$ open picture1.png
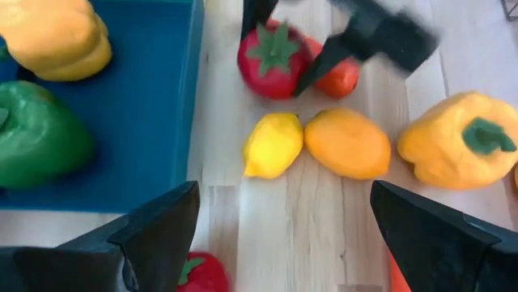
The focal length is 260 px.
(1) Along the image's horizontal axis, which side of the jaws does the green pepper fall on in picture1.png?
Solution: left
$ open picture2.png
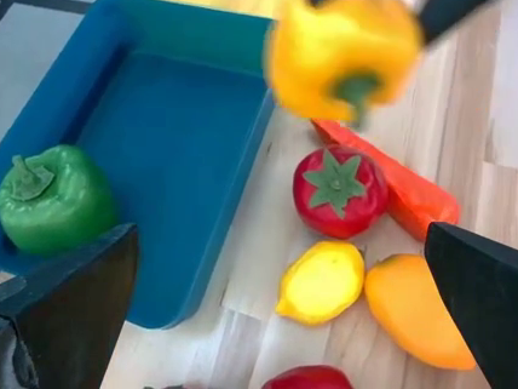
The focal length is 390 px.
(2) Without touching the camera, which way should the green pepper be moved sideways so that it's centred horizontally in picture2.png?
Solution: right
